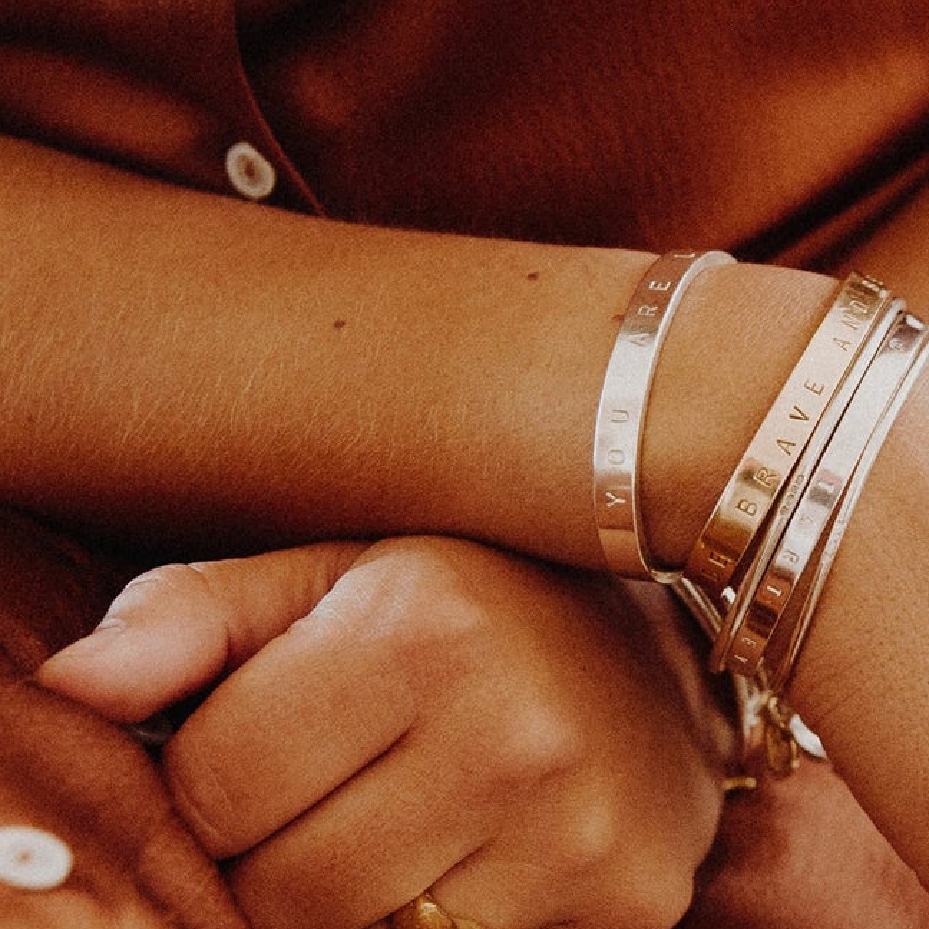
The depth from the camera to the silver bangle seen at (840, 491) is 14.9 inches.
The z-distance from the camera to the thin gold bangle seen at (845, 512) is 15.0 inches.
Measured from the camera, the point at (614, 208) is 18.2 inches away.
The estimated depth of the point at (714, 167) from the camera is 18.1 inches.
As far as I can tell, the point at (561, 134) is 17.9 inches from the camera.
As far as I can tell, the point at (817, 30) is 17.9 inches from the camera.
